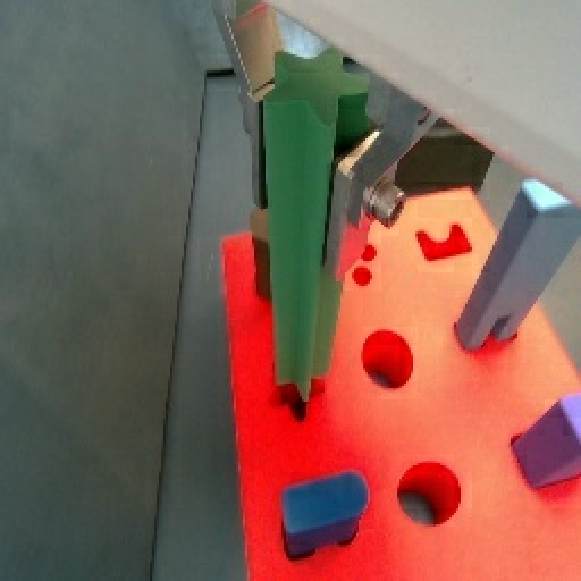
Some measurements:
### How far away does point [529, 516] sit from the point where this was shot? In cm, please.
Roughly 19.9 centimetres

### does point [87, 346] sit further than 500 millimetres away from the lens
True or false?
False

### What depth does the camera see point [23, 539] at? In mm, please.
Roughly 190 millimetres

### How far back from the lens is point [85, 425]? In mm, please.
Roughly 232 millimetres

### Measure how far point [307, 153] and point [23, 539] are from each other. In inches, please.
Roughly 8.3 inches

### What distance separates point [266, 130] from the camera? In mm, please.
Roughly 122 millimetres

